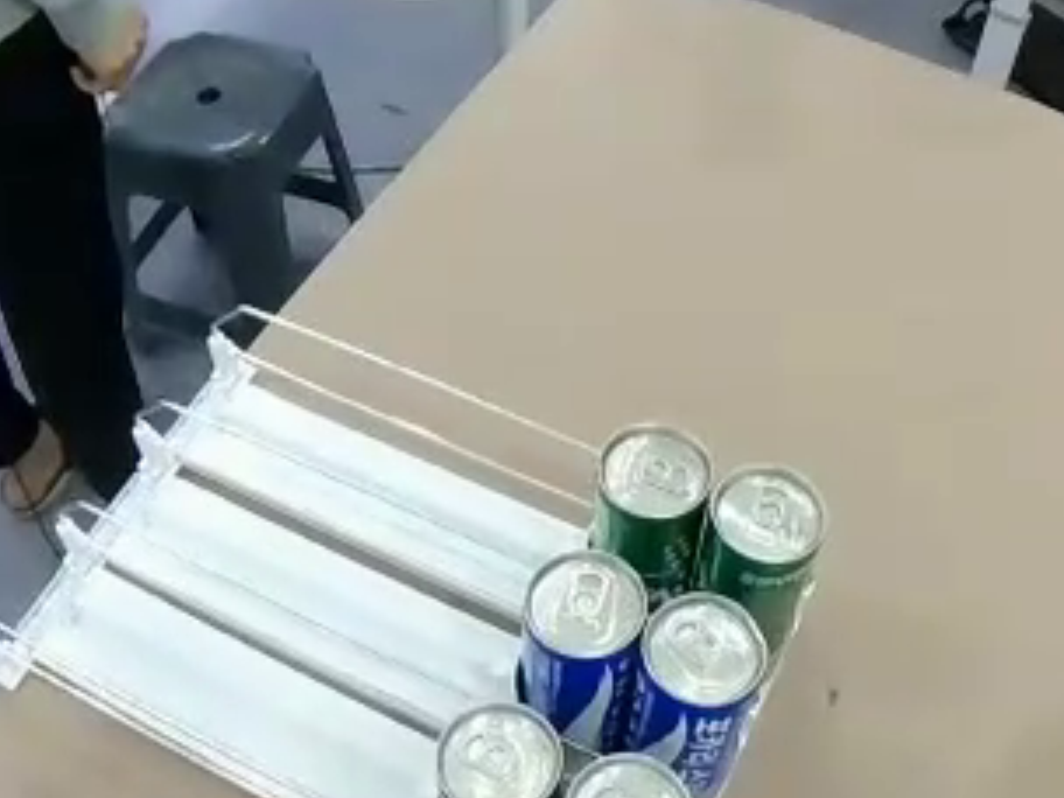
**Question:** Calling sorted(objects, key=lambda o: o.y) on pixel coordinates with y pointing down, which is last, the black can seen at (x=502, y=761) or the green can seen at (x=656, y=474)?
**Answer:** the black can

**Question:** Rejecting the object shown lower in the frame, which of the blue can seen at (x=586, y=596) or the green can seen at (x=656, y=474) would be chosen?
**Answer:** the green can

